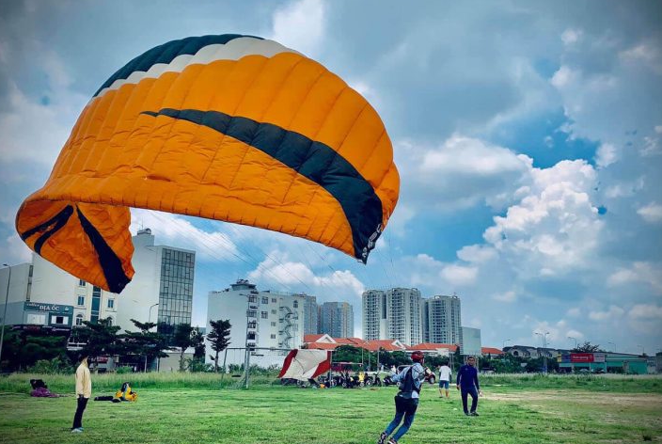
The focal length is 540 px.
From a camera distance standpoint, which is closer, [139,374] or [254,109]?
[254,109]

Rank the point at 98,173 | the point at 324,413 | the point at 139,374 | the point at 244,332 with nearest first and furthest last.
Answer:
the point at 98,173 < the point at 324,413 < the point at 139,374 < the point at 244,332

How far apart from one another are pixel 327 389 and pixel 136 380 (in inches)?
310

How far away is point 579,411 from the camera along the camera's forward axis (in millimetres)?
12789

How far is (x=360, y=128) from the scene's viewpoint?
809 centimetres

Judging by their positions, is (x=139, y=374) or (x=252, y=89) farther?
(x=139, y=374)

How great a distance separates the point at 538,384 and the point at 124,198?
26929mm

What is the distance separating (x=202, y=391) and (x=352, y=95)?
1549cm

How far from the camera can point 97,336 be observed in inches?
1732

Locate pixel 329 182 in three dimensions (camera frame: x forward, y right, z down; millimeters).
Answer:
(7843, -20, -583)

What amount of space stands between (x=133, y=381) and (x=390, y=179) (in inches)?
698

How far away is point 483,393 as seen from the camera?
20.0 metres

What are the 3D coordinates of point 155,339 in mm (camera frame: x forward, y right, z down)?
(47827, -15394, 10255)

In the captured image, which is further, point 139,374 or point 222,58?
point 139,374

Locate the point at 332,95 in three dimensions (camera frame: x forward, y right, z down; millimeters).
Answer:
(7968, 21, -1873)

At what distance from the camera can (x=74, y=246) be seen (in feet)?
32.0

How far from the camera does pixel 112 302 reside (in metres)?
68.1

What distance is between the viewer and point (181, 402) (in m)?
14.7

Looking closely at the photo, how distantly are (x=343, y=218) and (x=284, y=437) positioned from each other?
332cm

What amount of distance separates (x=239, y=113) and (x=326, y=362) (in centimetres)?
1887

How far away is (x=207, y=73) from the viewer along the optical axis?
25.6 feet

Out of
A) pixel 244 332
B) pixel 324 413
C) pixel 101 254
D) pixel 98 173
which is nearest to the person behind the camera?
pixel 98 173

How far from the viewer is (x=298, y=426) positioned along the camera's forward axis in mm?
9272
